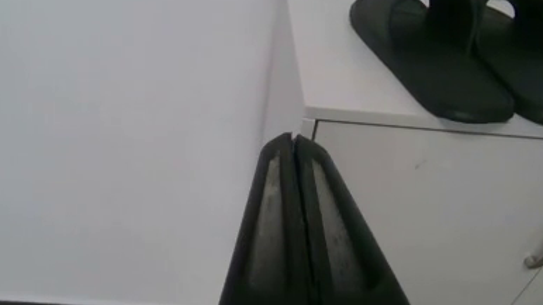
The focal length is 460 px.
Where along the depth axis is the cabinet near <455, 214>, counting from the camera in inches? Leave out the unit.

12.1

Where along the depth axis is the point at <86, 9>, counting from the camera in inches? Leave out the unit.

17.3

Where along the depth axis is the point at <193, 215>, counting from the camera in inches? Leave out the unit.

23.8

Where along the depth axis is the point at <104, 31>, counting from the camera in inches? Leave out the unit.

17.9

